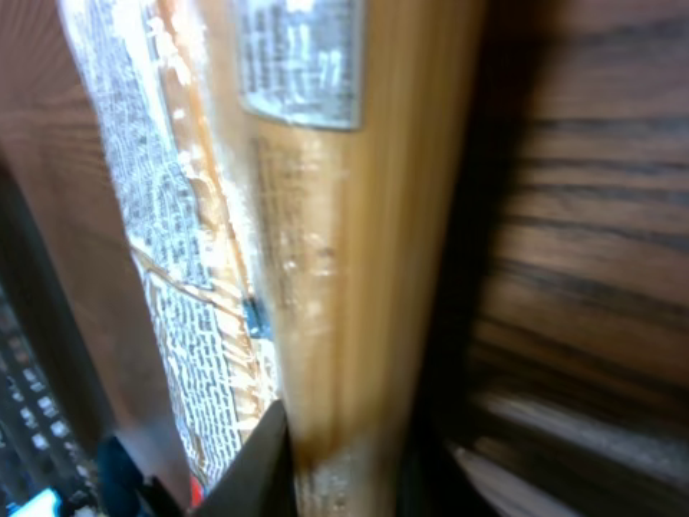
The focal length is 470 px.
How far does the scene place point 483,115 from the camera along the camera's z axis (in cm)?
6.3

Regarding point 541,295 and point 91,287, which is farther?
point 91,287

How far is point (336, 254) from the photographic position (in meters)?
0.065

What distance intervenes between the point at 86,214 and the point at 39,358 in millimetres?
275

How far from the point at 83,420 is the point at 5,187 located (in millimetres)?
264

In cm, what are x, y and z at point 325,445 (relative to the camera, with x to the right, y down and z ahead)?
(-0.3, 3.1, 7.6)

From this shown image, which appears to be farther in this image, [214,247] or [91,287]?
[91,287]

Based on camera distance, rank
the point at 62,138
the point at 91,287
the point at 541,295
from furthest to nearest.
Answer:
1. the point at 91,287
2. the point at 62,138
3. the point at 541,295

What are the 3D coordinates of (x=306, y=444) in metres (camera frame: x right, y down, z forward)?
(-0.006, 0.031, 0.078)

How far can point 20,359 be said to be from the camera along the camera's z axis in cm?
45.4

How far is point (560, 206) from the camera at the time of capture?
0.193 feet

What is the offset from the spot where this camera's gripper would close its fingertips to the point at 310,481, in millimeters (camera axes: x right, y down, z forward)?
(-6, 4, -14)

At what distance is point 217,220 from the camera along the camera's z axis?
0.116 meters

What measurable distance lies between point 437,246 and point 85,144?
0.736ft

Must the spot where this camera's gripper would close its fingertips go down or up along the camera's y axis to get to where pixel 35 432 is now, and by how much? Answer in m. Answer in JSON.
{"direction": "down", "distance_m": 0.146}

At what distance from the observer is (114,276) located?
0.289 metres

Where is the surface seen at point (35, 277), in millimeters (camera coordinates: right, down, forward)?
(-301, 19, 451)

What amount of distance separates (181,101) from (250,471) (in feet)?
0.270

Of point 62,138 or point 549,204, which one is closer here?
point 549,204

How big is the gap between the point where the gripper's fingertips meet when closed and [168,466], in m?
0.332

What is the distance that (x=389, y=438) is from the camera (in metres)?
0.075

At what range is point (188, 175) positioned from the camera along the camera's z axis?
116 millimetres

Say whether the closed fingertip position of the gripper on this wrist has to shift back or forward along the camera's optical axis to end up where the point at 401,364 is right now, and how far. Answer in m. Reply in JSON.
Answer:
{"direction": "back", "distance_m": 0.023}

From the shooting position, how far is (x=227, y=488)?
0.199ft

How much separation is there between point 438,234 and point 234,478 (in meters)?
0.044

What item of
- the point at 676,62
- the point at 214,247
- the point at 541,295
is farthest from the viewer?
the point at 214,247
